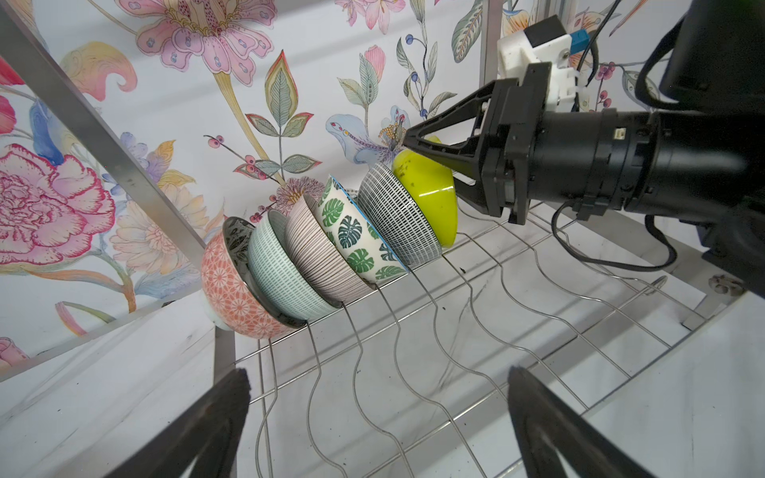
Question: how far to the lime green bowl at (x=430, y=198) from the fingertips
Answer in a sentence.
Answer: The Euclidean distance from the gripper fingertips to the lime green bowl at (x=430, y=198) is 17.6 centimeters.

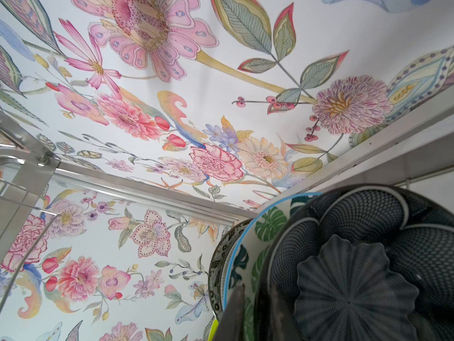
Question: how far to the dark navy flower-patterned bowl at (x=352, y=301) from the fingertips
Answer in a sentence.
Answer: The Euclidean distance from the gripper fingertips to the dark navy flower-patterned bowl at (x=352, y=301) is 6.1 centimeters.

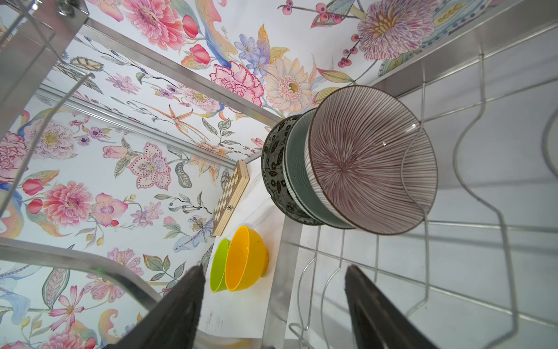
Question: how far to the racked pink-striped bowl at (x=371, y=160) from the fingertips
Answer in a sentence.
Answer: The Euclidean distance from the gripper fingertips to the racked pink-striped bowl at (x=371, y=160) is 15.0 centimeters.

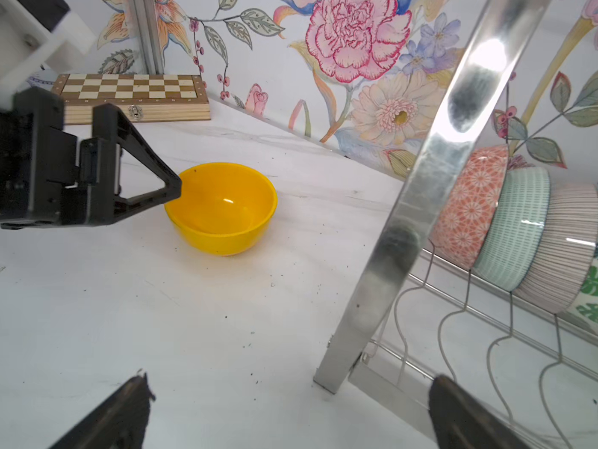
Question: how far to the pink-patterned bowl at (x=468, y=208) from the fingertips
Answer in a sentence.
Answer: The Euclidean distance from the gripper fingertips to the pink-patterned bowl at (x=468, y=208) is 22.8 centimeters.

